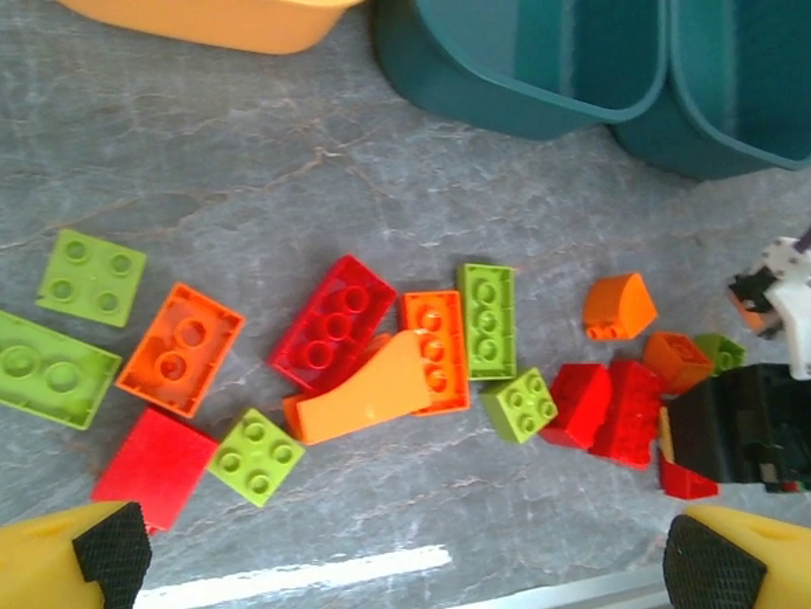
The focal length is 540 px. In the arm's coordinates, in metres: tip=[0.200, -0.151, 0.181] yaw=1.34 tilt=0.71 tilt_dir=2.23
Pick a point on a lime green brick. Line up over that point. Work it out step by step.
Lime green brick: pixel (256, 457)
Going straight down, the gripper lands at: (238, 438)
Error right in the image ≈ 0.008 m
Error up in the image ≈ -0.008 m
Image right, in the arm's axes = (cos(yaw), sin(yaw)) = (cos(1.34), sin(1.34)) = (0.229, 0.973)
Image up, in the arm's axes = (-sin(yaw), cos(yaw)) = (-0.973, 0.229)
Move = error right · image right + error up · image up = 0.008 · (0.229, 0.973) + (-0.008) · (-0.973, 0.229) = (0.010, 0.006) m
Goal = tip + move = (0.200, -0.151) + (0.010, 0.006) = (0.210, -0.145) m
Distance to move = √(0.010² + 0.006²) = 0.012 m
Lined up to begin with (within 0.02 m)? 0.012 < 0.02, so yes
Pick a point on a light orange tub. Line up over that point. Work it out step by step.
Light orange tub: pixel (259, 26)
Going straight down, the gripper lands at: (238, 438)
Error right in the image ≈ 0.003 m
Error up in the image ≈ 0.176 m
Image right, in the arm's axes = (cos(yaw), sin(yaw)) = (cos(1.34), sin(1.34)) = (0.229, 0.973)
Image up, in the arm's axes = (-sin(yaw), cos(yaw)) = (-0.973, 0.229)
Move = error right · image right + error up · image up = 0.003 · (0.229, 0.973) + 0.176 · (-0.973, 0.229) = (-0.171, 0.043) m
Goal = tip + move = (0.200, -0.151) + (-0.171, 0.043) = (0.029, -0.108) m
Distance to move = √((-0.171)² + 0.043²) = 0.176 m
Lined up to begin with (within 0.02 m)? 0.176 ≥ 0.02, so no
